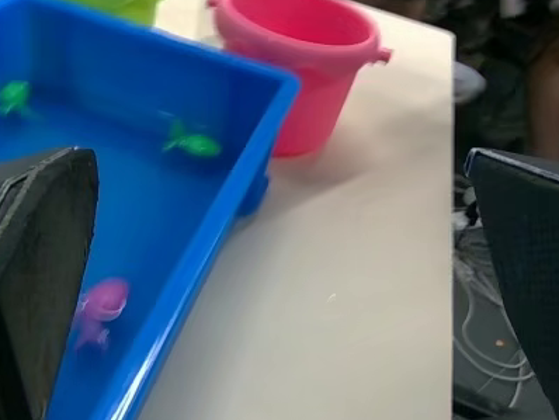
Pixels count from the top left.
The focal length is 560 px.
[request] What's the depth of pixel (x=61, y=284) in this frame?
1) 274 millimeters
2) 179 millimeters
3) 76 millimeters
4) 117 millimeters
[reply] 3
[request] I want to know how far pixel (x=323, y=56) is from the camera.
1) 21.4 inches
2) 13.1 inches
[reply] 2
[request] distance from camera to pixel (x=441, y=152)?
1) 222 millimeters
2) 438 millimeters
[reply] 2
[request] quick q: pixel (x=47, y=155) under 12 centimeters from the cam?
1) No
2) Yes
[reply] 2
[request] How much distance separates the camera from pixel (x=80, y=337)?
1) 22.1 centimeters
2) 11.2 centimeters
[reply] 1
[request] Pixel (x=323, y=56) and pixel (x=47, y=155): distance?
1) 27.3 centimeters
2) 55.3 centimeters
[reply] 1
